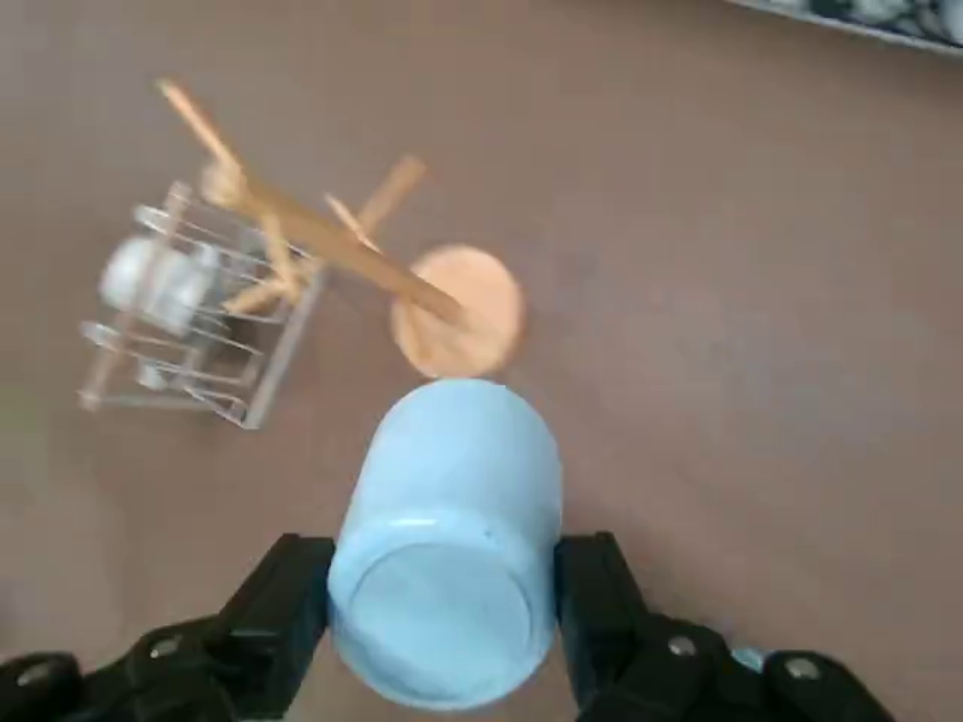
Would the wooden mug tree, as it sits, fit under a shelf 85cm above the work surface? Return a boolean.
True
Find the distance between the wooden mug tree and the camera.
Around 62.7cm.
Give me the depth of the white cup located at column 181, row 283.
Approximately 62.9cm.
